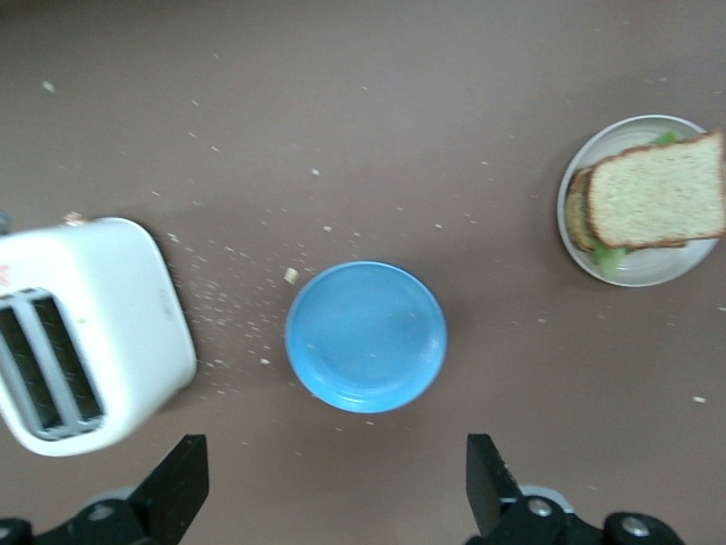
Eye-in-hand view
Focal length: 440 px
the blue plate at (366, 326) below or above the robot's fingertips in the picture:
Above.
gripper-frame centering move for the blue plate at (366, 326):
Right 0.010 m, down 0.035 m.
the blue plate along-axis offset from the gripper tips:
0.396 m.
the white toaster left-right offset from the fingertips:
Left 0.242 m.
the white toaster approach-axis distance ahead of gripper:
0.241 m.
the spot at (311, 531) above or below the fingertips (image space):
Below.
